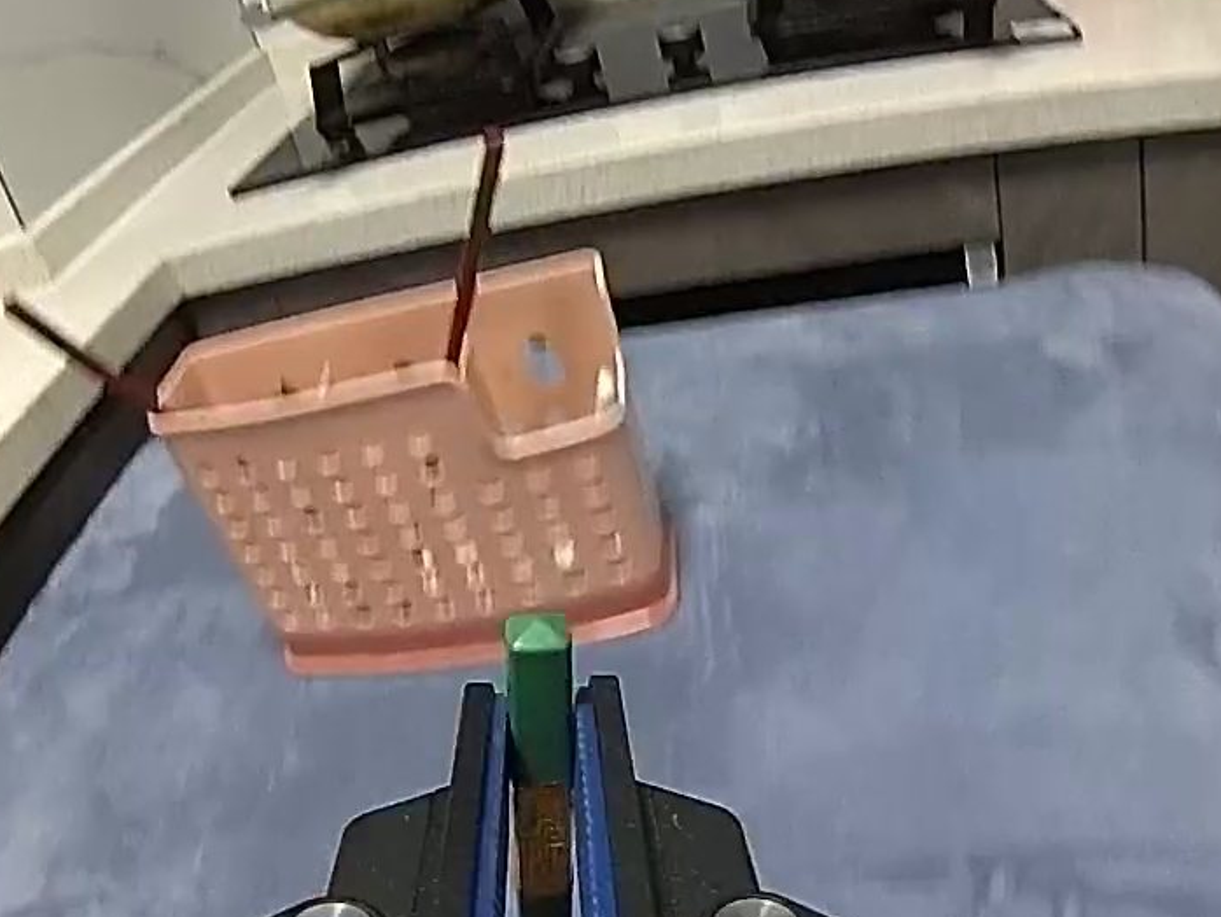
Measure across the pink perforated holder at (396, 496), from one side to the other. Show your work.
True size ≈ 16.2 cm
Edge pixels: (367, 299), (452, 664)
Apparent size = √((452 − 367)² + (664 − 299)²) = 375 px
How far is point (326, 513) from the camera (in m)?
0.43
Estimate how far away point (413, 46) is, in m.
1.04
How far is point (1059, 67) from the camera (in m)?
0.71
